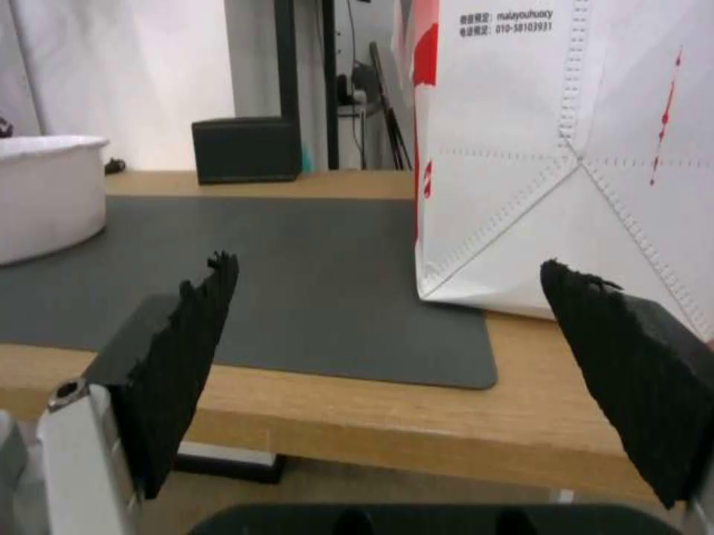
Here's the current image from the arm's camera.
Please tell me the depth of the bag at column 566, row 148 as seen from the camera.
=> Depth: 24.4 cm.
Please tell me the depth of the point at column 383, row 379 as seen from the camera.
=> Depth: 24.9 cm.
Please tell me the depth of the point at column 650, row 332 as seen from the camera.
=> Depth: 8.3 cm.
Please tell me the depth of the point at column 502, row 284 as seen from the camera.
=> Depth: 28.2 cm.
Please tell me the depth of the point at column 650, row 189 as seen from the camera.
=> Depth: 23.5 cm.
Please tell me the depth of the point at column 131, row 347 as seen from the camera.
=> Depth: 7.9 cm.
